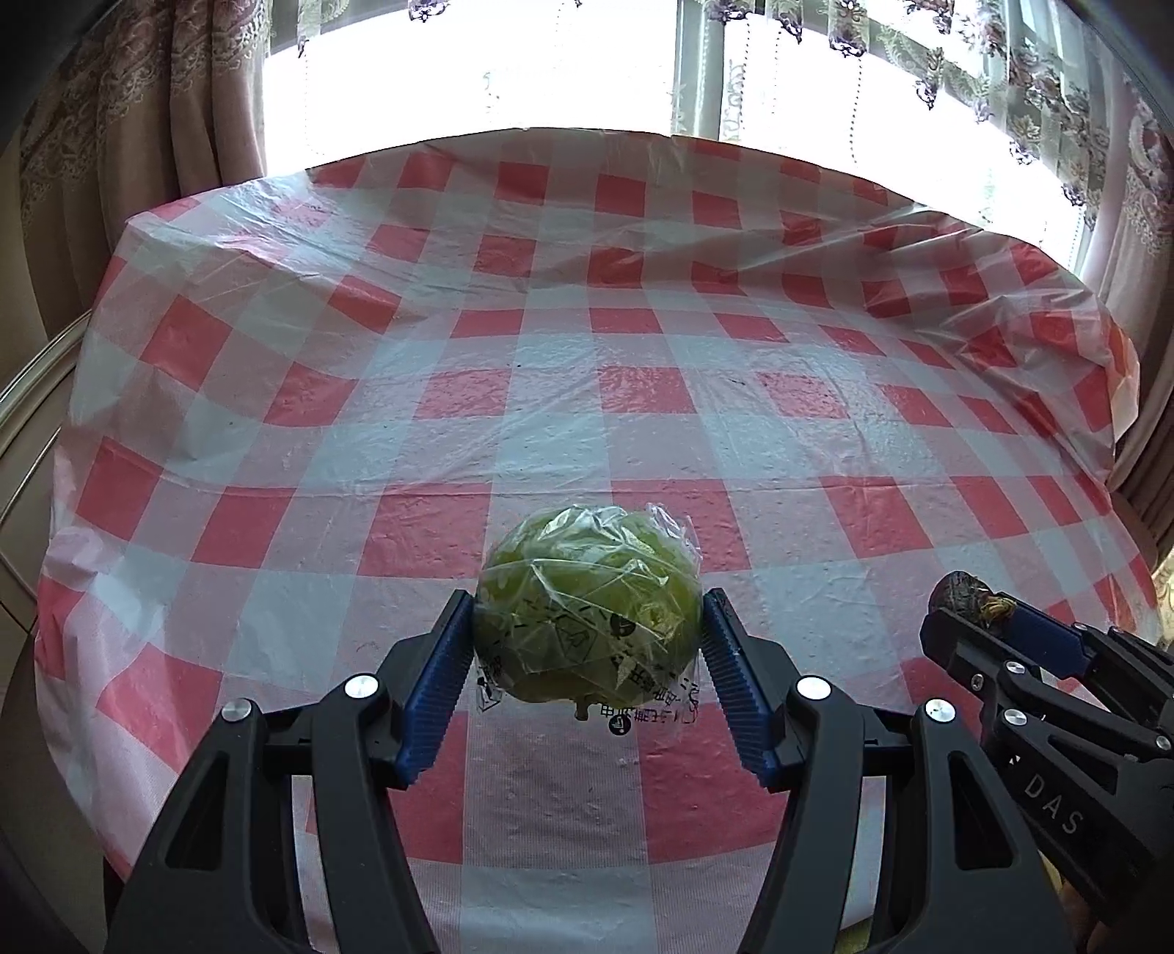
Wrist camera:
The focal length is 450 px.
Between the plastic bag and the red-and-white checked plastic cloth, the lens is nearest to the plastic bag.
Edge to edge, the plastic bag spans 54 mm.
